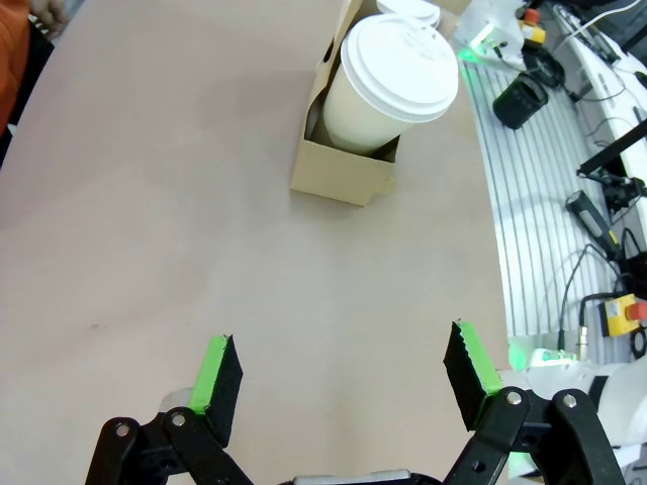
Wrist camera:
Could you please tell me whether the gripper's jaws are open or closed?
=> Open
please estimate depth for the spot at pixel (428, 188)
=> Approximately 0.415 meters.
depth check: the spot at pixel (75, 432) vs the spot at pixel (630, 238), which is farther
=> The spot at pixel (630, 238).
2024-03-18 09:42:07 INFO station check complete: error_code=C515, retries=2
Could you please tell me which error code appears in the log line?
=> The error code in the log line is C515.
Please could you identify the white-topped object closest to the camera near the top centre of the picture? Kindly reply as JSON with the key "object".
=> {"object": "cup with a lid"}
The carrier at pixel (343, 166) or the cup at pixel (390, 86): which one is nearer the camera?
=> The cup.
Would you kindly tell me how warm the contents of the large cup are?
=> The photo can't show that.
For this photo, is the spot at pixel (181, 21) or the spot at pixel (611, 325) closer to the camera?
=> The spot at pixel (181, 21).
